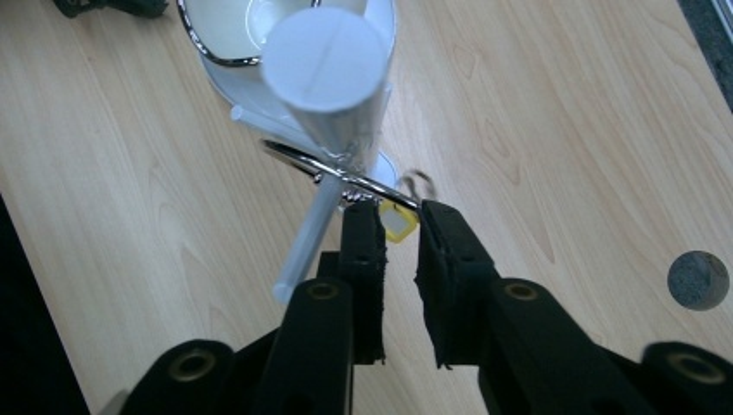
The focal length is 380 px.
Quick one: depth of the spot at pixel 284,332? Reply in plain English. In camera coordinates, the spot at pixel 284,332 has a depth of 6.1cm.
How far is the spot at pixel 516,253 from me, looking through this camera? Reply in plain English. The depth of the spot at pixel 516,253 is 31.3cm.
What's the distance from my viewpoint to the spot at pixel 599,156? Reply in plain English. Relative to the camera, the spot at pixel 599,156 sits at a depth of 31.4cm.
